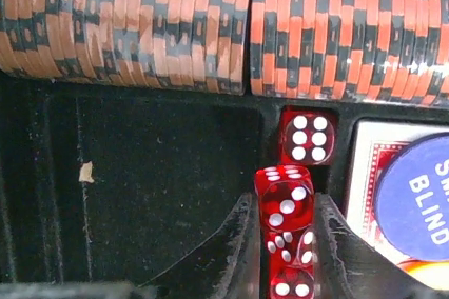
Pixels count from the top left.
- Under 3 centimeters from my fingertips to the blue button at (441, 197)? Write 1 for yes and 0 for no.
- 0
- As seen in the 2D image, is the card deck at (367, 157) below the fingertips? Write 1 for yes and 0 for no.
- 0.
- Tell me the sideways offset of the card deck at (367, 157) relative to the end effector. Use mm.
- 27 millimeters to the right, more or less.
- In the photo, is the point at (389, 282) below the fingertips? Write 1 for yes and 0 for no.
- 1.
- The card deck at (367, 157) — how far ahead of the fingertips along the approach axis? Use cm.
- Around 1.2 centimeters to go.
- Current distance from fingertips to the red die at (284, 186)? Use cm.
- That's about 0.5 centimeters.
